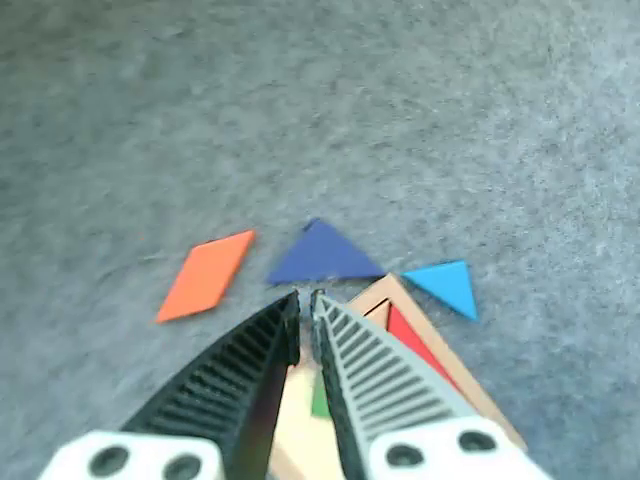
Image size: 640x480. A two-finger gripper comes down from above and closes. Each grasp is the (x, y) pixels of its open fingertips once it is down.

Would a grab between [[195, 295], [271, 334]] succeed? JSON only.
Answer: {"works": false, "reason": "finger_hits_object"}

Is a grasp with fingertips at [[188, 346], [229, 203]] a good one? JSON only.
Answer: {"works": true}

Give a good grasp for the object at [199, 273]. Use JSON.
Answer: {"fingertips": [[171, 254], [245, 296]]}

